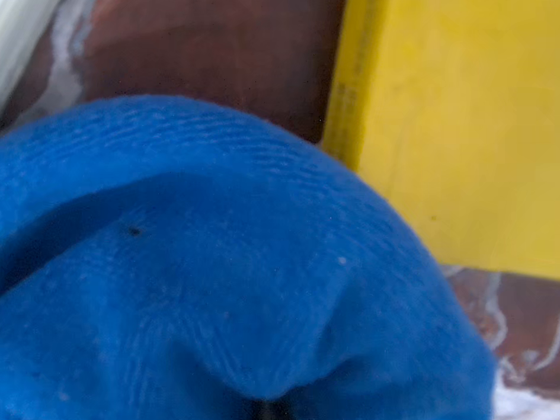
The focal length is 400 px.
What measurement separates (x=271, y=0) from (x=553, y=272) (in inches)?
3.16

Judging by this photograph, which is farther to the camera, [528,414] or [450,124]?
[528,414]

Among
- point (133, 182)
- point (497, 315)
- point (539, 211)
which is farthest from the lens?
point (497, 315)

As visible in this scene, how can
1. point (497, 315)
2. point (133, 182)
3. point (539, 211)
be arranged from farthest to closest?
point (497, 315) > point (539, 211) > point (133, 182)

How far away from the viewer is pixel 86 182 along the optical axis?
0.220 feet

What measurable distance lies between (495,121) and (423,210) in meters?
0.021

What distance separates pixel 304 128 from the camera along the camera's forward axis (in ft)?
0.284

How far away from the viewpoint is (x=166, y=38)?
7.5 cm

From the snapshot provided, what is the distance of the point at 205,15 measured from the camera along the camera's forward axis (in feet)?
0.243

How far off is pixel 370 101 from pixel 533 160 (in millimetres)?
35

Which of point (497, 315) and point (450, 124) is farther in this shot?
point (497, 315)

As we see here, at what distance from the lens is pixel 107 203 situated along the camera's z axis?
0.071 metres

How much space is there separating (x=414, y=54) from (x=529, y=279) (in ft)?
0.241

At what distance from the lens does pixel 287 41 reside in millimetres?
79

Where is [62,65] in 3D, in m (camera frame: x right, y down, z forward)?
(-0.044, -0.027, 0.073)

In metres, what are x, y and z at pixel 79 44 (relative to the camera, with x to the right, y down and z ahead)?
(-0.040, -0.031, 0.072)

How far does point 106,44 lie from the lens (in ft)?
0.240

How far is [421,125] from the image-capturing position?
3.12 inches

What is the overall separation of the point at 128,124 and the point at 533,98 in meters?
0.074

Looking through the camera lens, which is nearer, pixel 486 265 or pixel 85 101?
pixel 85 101

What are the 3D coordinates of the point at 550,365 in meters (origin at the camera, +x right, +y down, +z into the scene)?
(0.075, 0.040, 0.132)

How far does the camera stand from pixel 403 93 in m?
0.076

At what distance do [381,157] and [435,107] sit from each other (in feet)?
0.042
